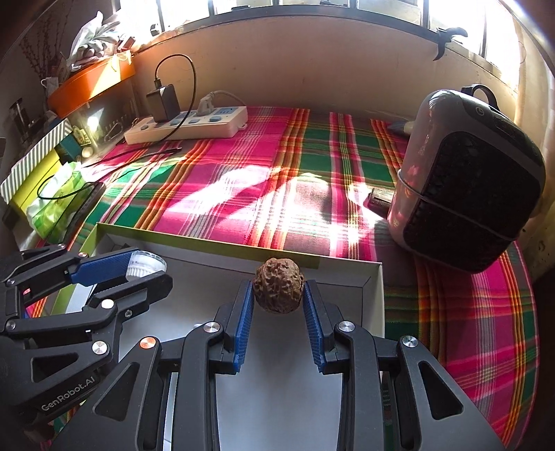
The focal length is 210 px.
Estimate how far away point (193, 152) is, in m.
0.269
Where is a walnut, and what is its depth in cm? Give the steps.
Position in the image: (278, 282)
Edges: (276, 312), (279, 259)
Apparent span = √((279 − 276)² + (312 − 259)²) = 53 px
Actual span ≈ 2.8 cm
Depth = focal length × actual span / apparent span = 210 × 2.8 / 53 = 11.1 cm
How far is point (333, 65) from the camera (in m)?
0.290
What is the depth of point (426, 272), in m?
0.144
